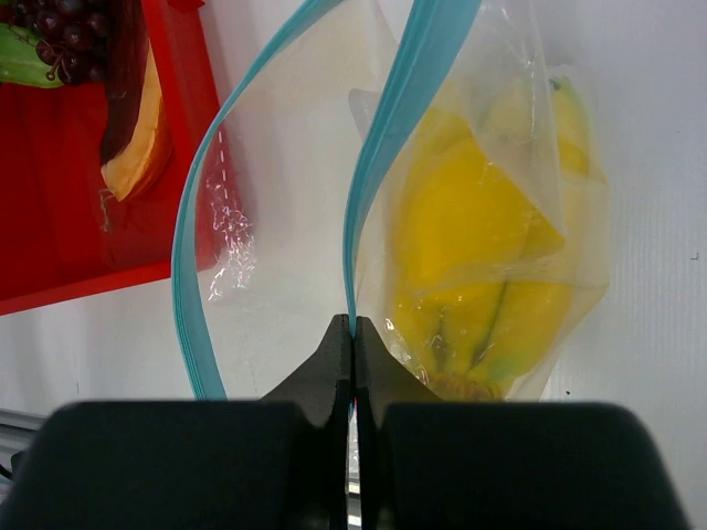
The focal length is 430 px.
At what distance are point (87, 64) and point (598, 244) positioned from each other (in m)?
0.43

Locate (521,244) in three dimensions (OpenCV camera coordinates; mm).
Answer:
(105, -16, 276)

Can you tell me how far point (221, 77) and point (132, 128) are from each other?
0.09 metres

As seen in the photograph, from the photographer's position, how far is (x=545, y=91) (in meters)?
0.28

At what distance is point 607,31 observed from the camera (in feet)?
0.89

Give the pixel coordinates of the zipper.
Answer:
[380, 144]

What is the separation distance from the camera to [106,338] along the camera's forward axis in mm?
463

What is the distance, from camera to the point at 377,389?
8.5cm

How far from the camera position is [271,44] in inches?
13.69

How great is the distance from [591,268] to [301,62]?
26.8 centimetres

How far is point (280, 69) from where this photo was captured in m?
0.35

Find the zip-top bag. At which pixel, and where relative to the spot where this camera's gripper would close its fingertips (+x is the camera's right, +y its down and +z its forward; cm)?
[530,133], offset (11.3, -10.8, 12.8)

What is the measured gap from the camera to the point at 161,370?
44.1 centimetres

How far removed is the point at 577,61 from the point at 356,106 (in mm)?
154

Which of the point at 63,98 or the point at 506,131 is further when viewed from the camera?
the point at 63,98

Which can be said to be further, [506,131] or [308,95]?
[308,95]

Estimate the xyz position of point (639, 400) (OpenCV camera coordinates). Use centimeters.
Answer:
(19.3, 9.0, 29.4)

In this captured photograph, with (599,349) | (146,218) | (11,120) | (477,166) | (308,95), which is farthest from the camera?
(11,120)

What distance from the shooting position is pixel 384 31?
1.041 feet
